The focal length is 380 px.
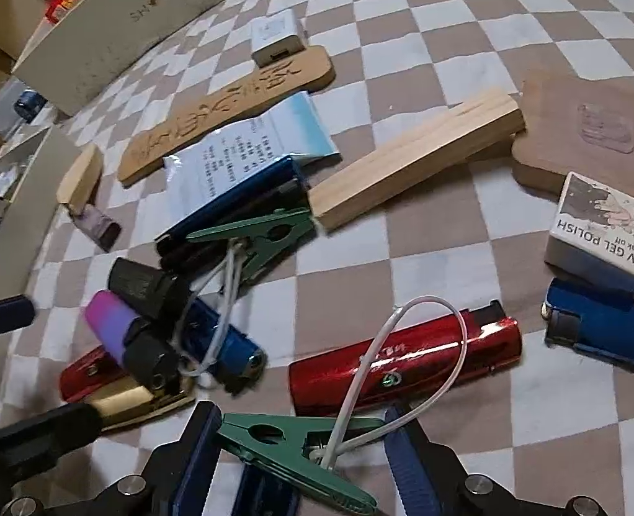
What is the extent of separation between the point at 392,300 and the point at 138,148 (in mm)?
221

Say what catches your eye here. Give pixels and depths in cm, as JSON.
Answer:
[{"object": "gel polish box", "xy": [605, 241], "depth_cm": 10.0}, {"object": "checkered cloth", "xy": [564, 451], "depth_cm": 9.1}, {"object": "green clip", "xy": [294, 446], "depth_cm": 10.0}, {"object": "wooden coaster", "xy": [598, 135], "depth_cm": 11.9}, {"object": "pale wooden block", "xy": [412, 160], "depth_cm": 14.3}]

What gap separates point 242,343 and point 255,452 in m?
0.053

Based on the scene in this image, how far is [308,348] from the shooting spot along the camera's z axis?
142mm

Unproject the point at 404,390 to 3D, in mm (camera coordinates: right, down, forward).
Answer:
(29, 42, 116)

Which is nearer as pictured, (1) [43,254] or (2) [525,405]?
(2) [525,405]

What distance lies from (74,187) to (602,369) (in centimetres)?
32.7

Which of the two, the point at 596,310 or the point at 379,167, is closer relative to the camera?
the point at 596,310

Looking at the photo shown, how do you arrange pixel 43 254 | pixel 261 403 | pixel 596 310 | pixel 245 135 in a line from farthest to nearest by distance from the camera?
1. pixel 43 254
2. pixel 245 135
3. pixel 261 403
4. pixel 596 310

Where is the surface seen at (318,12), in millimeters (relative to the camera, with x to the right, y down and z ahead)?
(3, -199, 263)

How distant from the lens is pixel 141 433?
151 mm

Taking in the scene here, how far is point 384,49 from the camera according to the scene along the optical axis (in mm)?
208

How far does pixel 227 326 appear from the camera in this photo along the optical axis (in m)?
0.149

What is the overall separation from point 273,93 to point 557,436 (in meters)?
0.220

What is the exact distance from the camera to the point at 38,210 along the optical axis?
27.6 centimetres

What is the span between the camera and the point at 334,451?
99 mm

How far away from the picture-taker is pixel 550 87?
0.449 ft

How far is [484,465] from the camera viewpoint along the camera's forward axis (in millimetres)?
99
